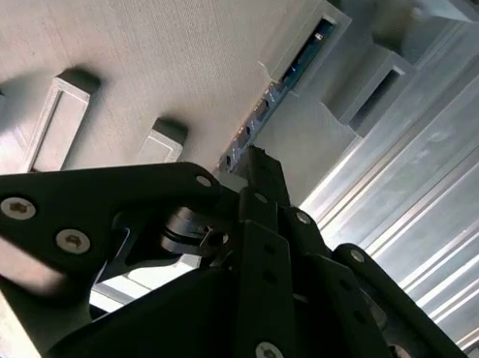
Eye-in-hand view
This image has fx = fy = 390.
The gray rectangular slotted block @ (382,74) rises 2.7 centimeters from the table.
